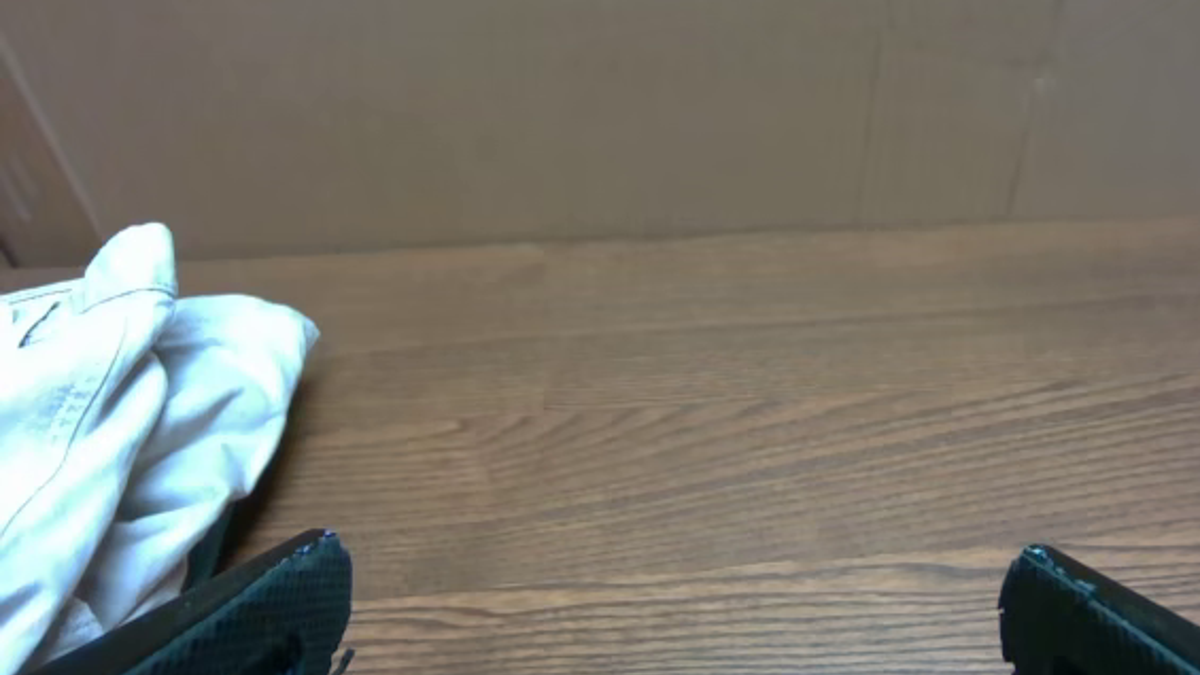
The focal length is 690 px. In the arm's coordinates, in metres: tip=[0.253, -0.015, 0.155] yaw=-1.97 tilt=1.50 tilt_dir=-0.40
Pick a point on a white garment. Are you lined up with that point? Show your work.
White garment: pixel (149, 378)
Going straight down, the gripper lands: below the picture
Gap right in the picture ≈ -0.226 m
Gap up in the picture ≈ 0.176 m
Picture right, in the arm's axes = (cos(yaw), sin(yaw)) = (cos(-1.97), sin(-1.97)) = (-0.389, -0.921)
Picture up, in the arm's axes = (-sin(yaw), cos(yaw)) = (0.921, -0.389)
Move = gap right · picture right + gap up · picture up = -0.226 · (-0.389, -0.921) + 0.176 · (0.921, -0.389) = (0.250, 0.140) m
New position = tip + move = (0.253, -0.015) + (0.250, 0.140) = (0.503, 0.125) m
Distance to move = √(0.250² + 0.140²) = 0.287 m
Lined up (within 0.02 m)? 0.287 ≥ 0.02, so no
